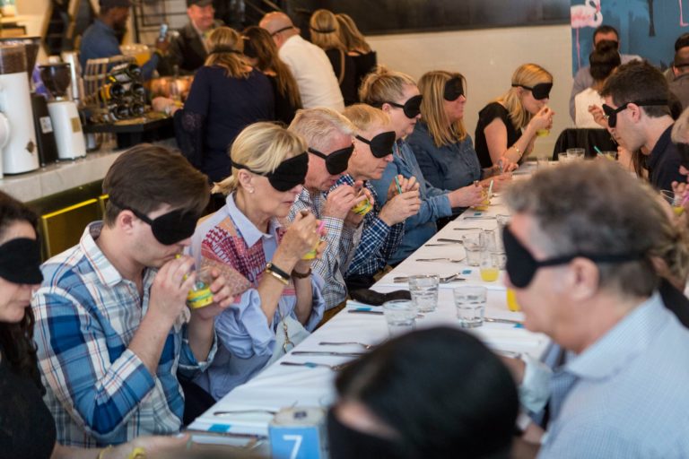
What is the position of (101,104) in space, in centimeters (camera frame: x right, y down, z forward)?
(-145, -75, 546)

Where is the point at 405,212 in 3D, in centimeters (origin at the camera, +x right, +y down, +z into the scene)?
(26, -7, 384)

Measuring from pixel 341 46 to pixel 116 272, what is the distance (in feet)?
17.4

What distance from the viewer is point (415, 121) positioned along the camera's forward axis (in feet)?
15.6

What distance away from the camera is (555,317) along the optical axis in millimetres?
1618

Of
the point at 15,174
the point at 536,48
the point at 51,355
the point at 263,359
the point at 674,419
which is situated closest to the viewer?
the point at 674,419

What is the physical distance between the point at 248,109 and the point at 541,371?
13.6ft

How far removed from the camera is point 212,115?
19.0ft

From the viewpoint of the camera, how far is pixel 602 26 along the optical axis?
23.5ft

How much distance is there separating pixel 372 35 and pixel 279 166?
264 inches

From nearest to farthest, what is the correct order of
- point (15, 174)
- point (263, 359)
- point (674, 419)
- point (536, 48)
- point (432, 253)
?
point (674, 419)
point (263, 359)
point (432, 253)
point (15, 174)
point (536, 48)

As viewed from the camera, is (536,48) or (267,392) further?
(536,48)

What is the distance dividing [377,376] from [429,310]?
179 centimetres

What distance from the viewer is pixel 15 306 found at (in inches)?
81.1

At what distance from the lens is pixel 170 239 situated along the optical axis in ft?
7.86

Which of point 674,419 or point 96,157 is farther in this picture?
point 96,157

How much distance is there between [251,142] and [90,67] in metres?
3.03

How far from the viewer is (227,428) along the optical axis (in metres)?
2.10

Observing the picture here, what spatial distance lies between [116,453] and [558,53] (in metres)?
7.67

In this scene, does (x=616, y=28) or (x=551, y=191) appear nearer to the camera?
(x=551, y=191)

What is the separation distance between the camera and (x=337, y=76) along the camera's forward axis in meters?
7.34

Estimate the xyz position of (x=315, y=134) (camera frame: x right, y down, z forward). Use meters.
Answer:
(-0.11, -0.37, 3.53)

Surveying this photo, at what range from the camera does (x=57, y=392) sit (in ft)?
7.39
